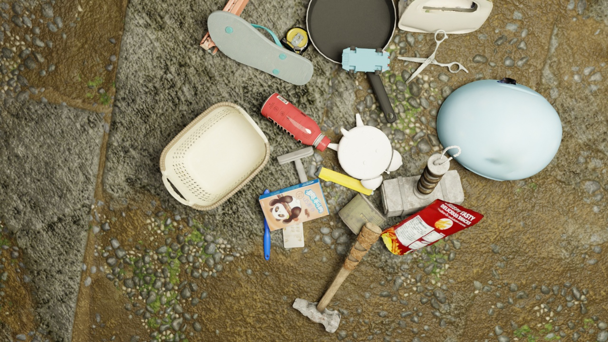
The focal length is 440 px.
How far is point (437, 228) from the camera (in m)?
0.96
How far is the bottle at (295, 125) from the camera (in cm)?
102.7
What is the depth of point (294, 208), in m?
1.03
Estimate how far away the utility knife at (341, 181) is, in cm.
106.7
